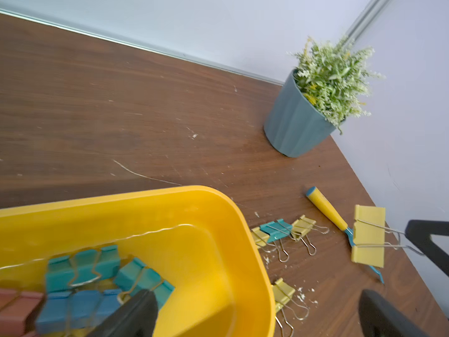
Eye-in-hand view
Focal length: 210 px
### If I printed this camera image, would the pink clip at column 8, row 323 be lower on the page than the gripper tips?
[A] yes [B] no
A

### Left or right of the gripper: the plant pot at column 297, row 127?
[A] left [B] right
B

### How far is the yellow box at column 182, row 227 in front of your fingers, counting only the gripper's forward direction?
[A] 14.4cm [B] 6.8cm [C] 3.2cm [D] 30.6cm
A

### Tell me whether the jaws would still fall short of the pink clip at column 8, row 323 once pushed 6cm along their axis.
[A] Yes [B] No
B

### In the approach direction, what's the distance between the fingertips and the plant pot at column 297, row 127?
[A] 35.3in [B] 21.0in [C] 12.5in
C

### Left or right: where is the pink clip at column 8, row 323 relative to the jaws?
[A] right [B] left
B

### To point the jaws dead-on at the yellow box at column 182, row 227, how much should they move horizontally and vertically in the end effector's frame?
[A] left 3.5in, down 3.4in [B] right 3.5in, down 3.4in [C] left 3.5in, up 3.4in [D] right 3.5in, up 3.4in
A

